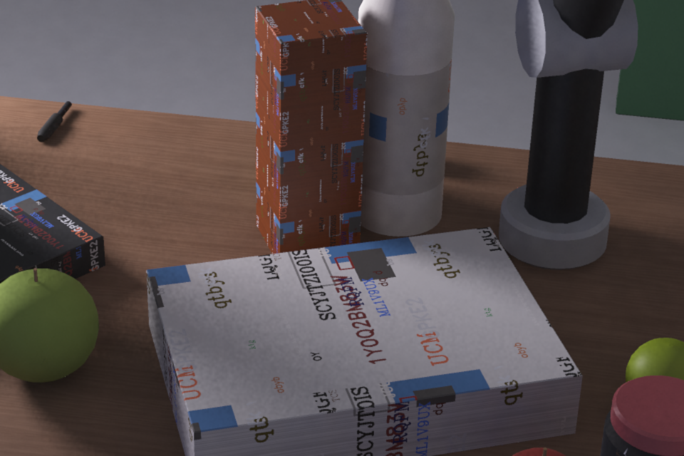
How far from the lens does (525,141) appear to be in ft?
10.06

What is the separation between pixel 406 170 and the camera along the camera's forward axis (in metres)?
1.34

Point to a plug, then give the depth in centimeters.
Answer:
(53, 123), 150.6 centimeters

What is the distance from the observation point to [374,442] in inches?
44.22

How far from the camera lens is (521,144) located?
305.5cm

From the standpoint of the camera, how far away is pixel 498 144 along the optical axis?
3.05 metres

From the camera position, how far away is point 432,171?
4.453 ft

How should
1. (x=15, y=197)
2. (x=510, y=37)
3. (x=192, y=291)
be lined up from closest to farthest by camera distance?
(x=192, y=291) → (x=15, y=197) → (x=510, y=37)

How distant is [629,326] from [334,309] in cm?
24.2

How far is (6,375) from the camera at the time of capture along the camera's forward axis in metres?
1.21

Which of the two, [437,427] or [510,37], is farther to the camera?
[510,37]

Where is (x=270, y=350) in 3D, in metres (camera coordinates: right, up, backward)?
(-0.050, -0.086, -1.154)

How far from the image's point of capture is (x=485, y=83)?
3257 mm

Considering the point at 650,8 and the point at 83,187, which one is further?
the point at 650,8

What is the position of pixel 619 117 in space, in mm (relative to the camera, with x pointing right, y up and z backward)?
(528, 209, -3152)

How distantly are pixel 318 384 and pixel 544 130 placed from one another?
12.11 inches

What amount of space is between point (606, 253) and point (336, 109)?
0.27m

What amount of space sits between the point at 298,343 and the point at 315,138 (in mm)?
191
